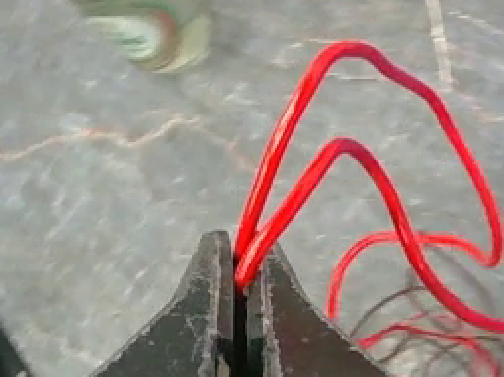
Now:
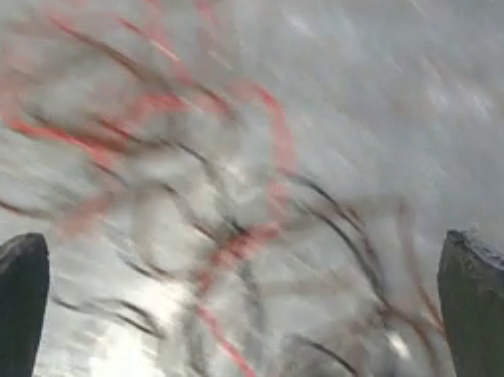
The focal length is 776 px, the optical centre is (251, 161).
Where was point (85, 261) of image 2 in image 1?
out of view
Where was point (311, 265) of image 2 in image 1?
out of view
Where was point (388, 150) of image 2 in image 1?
out of view
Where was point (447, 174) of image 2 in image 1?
out of view
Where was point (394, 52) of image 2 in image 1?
out of view
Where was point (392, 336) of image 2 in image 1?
out of view
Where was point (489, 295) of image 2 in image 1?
on the gripper
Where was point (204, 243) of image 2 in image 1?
out of view
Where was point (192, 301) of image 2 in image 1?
out of view
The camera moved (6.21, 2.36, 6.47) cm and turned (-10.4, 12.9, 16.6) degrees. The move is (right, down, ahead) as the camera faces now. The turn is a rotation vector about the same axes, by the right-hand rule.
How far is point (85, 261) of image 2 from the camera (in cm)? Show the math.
Same point in image 1: out of view, so can't triangulate
Estimated depth ≈ 32.7 cm
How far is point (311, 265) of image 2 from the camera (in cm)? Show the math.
Same point in image 1: out of view, so can't triangulate
Estimated depth ≈ 30.5 cm
